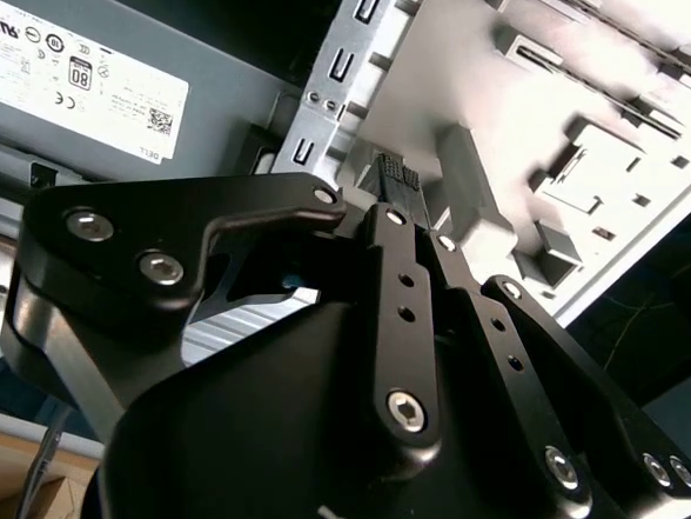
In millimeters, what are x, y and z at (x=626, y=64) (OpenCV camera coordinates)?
(195, -136, 316)

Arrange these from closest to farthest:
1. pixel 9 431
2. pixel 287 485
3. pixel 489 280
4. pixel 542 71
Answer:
pixel 287 485
pixel 489 280
pixel 542 71
pixel 9 431

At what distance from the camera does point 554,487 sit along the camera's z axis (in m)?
0.066

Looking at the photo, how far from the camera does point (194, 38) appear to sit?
18.2 cm

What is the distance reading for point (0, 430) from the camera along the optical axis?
0.952 m

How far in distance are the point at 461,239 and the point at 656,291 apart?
1.542 m

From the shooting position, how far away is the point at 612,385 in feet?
0.351

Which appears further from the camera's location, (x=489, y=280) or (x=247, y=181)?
(x=489, y=280)

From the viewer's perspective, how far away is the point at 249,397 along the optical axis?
0.221 ft

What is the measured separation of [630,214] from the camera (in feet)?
1.300

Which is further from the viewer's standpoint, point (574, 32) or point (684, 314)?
point (684, 314)

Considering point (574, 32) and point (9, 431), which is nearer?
point (574, 32)

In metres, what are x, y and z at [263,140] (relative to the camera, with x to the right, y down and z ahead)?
(-0.034, -0.050, 0.196)

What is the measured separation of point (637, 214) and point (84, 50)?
1.370 feet

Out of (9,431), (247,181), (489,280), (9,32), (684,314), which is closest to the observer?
(247,181)

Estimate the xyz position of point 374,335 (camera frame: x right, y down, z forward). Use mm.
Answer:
(5, 13, 79)

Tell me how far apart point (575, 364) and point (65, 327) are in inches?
4.11

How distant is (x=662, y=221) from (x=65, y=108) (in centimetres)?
44.4

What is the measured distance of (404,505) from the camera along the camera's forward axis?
63 mm

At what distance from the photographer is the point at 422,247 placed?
134 millimetres

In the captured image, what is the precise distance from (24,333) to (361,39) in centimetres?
13.7

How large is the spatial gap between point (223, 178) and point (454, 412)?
0.069 meters

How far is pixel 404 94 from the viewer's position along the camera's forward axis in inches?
13.39
